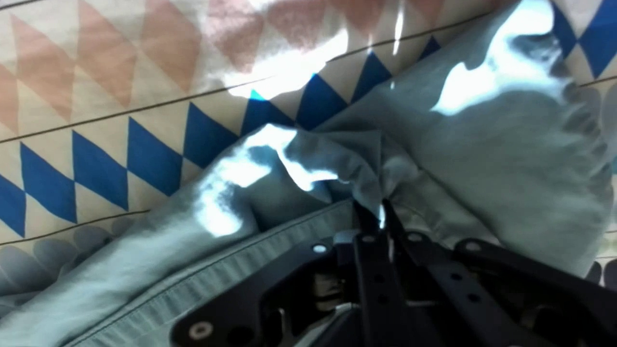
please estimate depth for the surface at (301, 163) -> 14.1 cm.
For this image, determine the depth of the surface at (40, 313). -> 16.1 cm.
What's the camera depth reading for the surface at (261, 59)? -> 13.6 cm.
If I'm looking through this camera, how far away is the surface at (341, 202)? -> 15.6 cm.
